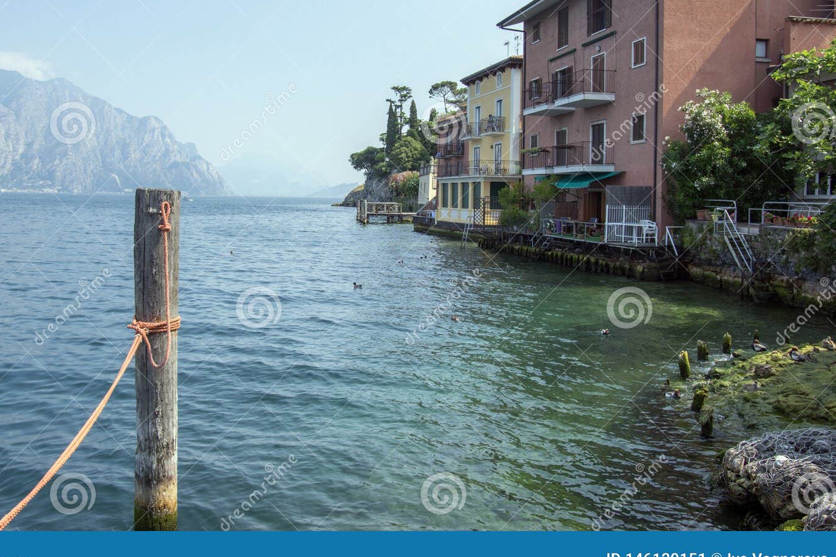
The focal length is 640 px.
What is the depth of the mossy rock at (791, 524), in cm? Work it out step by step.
Opposite edges: (776, 527), (804, 526)
Real size ≈ 29.0 cm
Size in the image = √((804 - 776)² + (527 - 526)²) = 28 px
Depth = focal length × real size / size in the image = 640 × 29.0 / 28 = 662.9 cm
